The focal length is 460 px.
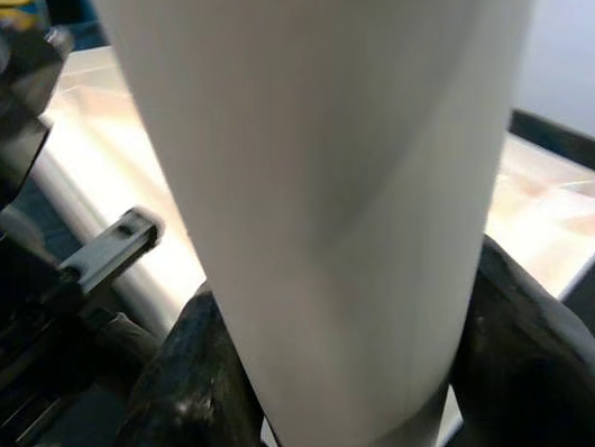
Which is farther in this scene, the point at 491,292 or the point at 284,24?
the point at 491,292

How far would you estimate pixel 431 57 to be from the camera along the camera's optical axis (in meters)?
0.044

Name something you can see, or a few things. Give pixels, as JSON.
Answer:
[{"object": "leg", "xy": [317, 191]}]

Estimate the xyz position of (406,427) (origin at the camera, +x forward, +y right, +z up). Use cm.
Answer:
(6.7, 1.6, -3.0)

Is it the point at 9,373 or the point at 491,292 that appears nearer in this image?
the point at 491,292

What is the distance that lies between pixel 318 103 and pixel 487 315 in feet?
0.129

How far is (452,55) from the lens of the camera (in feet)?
0.145

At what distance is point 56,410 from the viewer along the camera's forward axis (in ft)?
0.418

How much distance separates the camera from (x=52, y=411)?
0.414 feet

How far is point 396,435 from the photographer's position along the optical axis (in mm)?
67

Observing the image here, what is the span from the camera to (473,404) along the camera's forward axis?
2.57 inches

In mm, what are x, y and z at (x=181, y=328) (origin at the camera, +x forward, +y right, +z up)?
(69, -17, -16)

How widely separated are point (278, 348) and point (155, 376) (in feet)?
0.057

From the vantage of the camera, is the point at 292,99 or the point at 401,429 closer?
the point at 292,99

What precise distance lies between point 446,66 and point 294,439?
0.057 m

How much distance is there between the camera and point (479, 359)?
6.3 centimetres

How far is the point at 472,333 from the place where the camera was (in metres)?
0.065

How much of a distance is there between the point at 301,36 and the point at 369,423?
52mm
